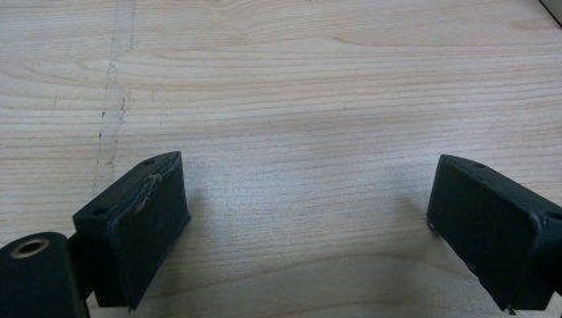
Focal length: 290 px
[request] the camera and the spot at x=93, y=245 less than 10 cm apart?
[reply] Yes
[request] the camera and the spot at x=204, y=106 less than 20 cm apart?
[reply] Yes
[request] the camera and the spot at x=203, y=142 less than 6 cm apart?
[reply] No
[request] the camera and the spot at x=175, y=293 less than 20 cm apart?
[reply] Yes
[request] the camera and the spot at x=159, y=232 less than 3.6 cm apart?
[reply] No
[request] the camera and the spot at x=452, y=36 less than 8.5 cm apart?
[reply] No
[request] Give the 3D distance separating the spot at x=159, y=232 and the spot at x=203, y=142.
[reply] ~4.6 cm
[request] Give me the range from the camera to the spot at x=469, y=65.
[reply] ~13.1 cm
